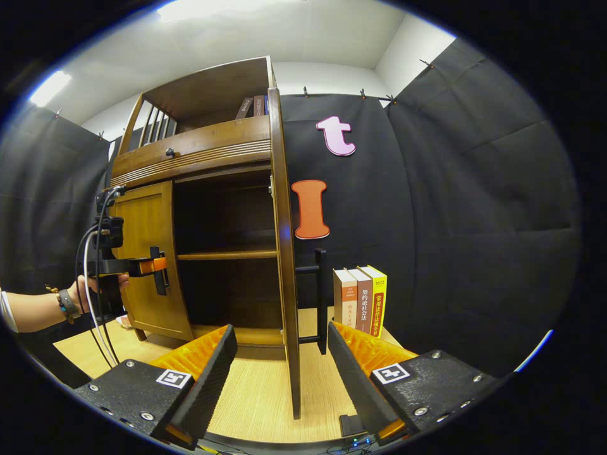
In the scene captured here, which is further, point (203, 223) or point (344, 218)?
point (344, 218)

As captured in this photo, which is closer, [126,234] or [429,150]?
[126,234]

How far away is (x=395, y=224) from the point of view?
982 millimetres

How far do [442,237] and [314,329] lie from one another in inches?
30.20

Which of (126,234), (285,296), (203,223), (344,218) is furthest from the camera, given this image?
(344,218)

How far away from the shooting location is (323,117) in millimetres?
1022

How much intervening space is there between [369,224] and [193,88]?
112.9 centimetres

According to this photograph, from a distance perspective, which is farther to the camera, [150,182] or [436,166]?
[436,166]

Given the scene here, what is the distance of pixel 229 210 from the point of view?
811mm

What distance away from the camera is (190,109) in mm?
751

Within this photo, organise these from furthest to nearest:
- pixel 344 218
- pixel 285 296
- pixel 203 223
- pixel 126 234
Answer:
pixel 344 218, pixel 203 223, pixel 126 234, pixel 285 296

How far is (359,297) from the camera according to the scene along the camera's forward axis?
0.493 m

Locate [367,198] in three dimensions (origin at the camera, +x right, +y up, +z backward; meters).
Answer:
(0.328, 0.170, -0.992)

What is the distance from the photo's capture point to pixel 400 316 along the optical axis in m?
0.948

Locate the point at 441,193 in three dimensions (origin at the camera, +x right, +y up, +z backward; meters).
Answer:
(0.685, 0.189, -0.811)

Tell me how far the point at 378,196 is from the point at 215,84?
99.9cm

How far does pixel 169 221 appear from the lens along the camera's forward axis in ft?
1.496

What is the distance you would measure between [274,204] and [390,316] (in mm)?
1106

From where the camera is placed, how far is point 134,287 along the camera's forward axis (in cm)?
45.0

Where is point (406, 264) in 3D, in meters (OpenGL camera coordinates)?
(0.555, -0.217, -0.966)

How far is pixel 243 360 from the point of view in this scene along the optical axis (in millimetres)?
483

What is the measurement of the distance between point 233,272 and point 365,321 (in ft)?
1.913

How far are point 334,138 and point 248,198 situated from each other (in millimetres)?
613
